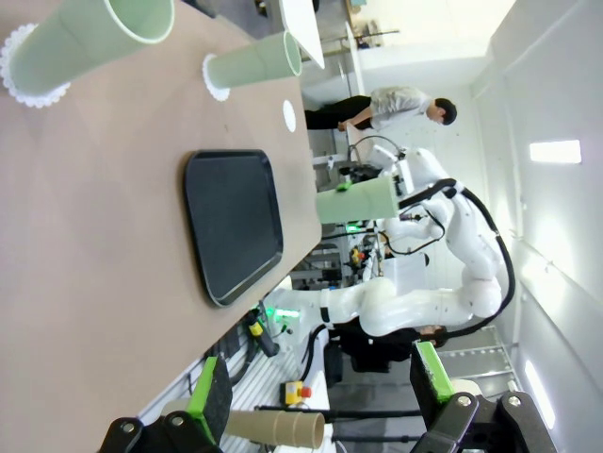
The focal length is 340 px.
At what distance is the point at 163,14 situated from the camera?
23.4 centimetres

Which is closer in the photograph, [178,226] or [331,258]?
[178,226]

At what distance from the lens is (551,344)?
2.72m

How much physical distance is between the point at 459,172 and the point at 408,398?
3.36 m

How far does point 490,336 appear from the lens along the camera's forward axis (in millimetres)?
4184

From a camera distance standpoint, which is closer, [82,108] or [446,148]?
[82,108]

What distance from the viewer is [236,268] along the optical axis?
63.3 centimetres

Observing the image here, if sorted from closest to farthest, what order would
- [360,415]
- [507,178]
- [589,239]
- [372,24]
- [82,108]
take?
[82,108]
[360,415]
[589,239]
[507,178]
[372,24]

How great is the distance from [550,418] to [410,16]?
5495mm

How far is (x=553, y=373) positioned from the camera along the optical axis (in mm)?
2597

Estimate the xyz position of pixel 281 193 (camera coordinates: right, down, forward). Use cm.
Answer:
(-4.9, -9.8, 88.0)

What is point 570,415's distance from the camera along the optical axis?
6.969ft

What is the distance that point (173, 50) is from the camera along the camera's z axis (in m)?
0.48

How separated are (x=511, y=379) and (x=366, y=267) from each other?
248.4 centimetres

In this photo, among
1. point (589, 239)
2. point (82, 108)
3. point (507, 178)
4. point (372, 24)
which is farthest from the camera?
point (372, 24)

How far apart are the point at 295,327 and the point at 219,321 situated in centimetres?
56.9

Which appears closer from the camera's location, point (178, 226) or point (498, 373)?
point (178, 226)

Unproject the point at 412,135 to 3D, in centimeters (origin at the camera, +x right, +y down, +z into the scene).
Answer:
(174.3, -150.2, 502.0)

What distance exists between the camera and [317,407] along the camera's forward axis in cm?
125.2

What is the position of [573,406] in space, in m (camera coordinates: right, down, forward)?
(2.518, 1.606, 2.114)

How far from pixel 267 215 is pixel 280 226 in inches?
2.13

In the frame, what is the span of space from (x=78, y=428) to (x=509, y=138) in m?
4.54

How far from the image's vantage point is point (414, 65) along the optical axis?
3.56 meters
